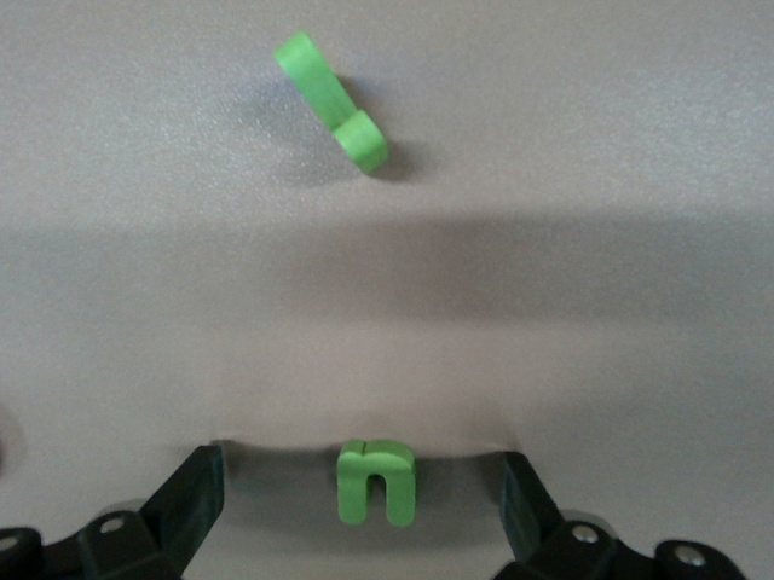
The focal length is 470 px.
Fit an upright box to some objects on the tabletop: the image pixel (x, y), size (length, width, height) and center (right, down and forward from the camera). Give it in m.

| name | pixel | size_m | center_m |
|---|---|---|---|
| green plastic piece | [354, 131] | [0.030, 0.008, 0.029] | [-0.011, -0.042, 0.112] |

